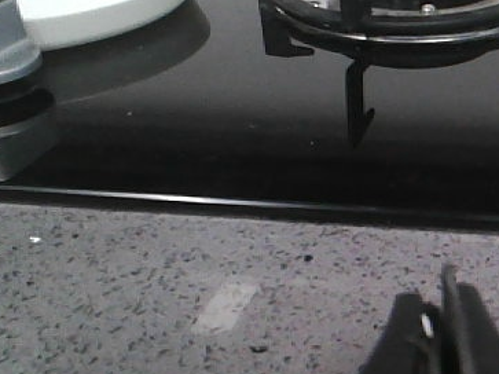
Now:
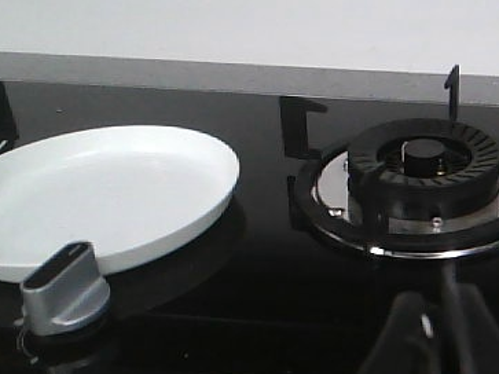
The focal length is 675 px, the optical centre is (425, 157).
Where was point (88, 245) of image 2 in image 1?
out of view
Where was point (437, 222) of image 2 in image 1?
[429, 8]
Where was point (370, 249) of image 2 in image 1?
[352, 35]
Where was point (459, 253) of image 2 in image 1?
[455, 37]
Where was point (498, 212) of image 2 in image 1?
[498, 1]
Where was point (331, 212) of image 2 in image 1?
[307, 3]
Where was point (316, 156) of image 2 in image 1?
out of view
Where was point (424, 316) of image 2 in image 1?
on the gripper
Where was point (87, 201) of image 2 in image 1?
out of view
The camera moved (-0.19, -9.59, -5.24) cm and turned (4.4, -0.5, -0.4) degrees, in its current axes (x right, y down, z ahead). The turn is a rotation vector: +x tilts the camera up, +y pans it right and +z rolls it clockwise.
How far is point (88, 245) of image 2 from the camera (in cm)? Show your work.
Same point in image 1: out of view, so can't triangulate
Depth ~ 36.0 cm
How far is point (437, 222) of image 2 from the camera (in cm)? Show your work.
Same point in image 1: (429, 8)
Lens distortion: small
Corrected for the turn = (429, 8) rotated by (-4.4, 0.5, 0.4) degrees = (436, 62)
Parallax in y = 62 - 222 = -160 px
Pixels from centre = 62 - 157 = -95 px
Depth = (focal length * move down - pixels from centre * move ahead) / parallax = (675 * (-9.59) - (-95) * (-5.24)) / (-160) = (-6473.25 - 497.8) / (-160) = -6971.05 / (-160) = 43.6 cm
